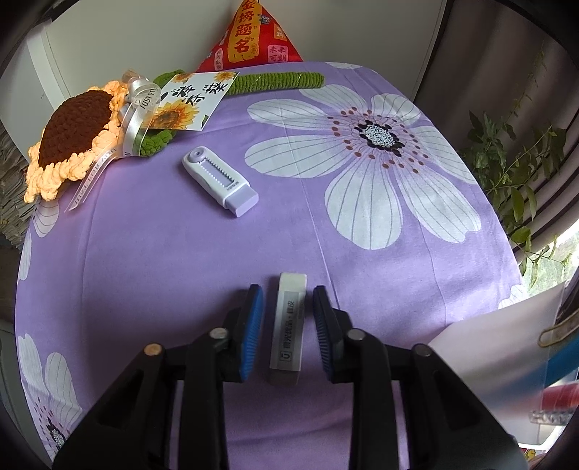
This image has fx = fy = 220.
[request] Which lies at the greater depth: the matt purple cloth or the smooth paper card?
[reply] smooth paper card
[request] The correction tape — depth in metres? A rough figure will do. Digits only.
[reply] 0.15
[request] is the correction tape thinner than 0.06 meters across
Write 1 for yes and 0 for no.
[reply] 1
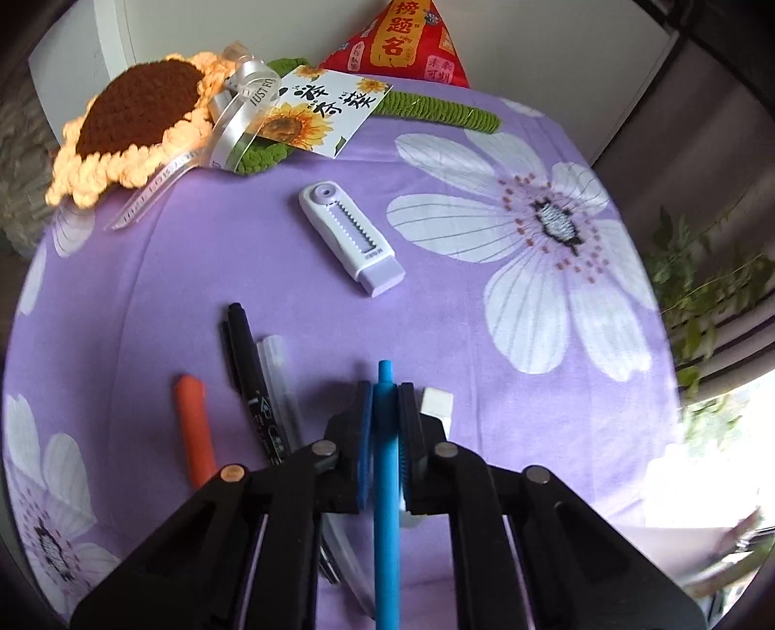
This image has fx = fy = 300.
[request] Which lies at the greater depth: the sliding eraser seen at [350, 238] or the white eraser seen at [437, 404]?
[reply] sliding eraser
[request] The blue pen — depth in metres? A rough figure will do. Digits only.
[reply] 0.10
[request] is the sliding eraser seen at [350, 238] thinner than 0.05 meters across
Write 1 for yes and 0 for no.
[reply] 1
